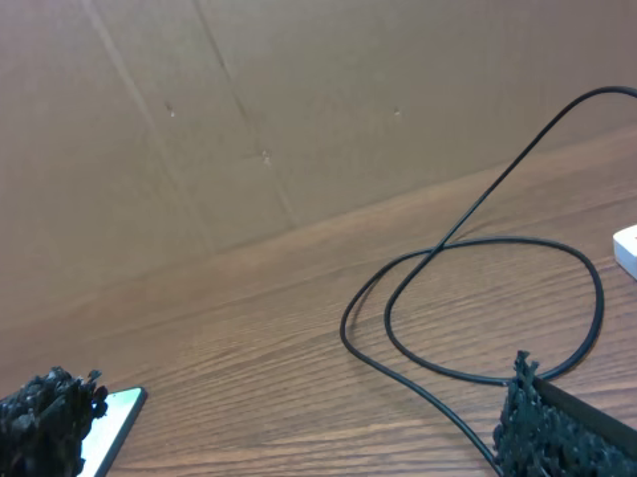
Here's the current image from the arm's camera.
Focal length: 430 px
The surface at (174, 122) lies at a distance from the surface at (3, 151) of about 29.5cm.
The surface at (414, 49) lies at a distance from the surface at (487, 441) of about 44.9cm.
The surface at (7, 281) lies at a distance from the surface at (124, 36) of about 51.4cm.
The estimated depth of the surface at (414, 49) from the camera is 53.6cm.
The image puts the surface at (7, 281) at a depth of 76.5cm.
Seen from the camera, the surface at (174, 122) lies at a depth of 60.5cm.
